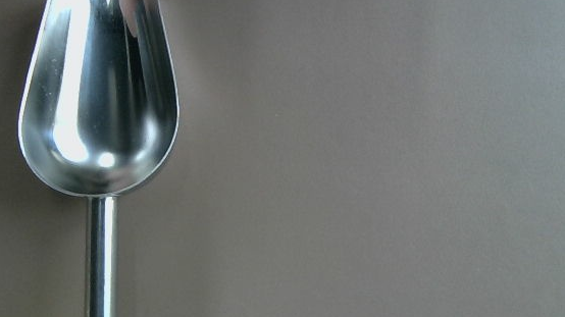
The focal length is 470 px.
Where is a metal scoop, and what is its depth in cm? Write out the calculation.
Location: (99, 112)
Opposite edges: (22, 152), (148, 178)
Span in the image = √((148 − 22)² + (178 − 152)²) = 129 px
Physical span ≈ 7.8 cm
Distance = focal length × physical span ÷ span in the image = 470 × 7.8 ÷ 129 = 28.4 cm
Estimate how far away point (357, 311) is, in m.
0.323
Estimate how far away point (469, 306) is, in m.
0.322
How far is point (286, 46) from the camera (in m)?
0.321
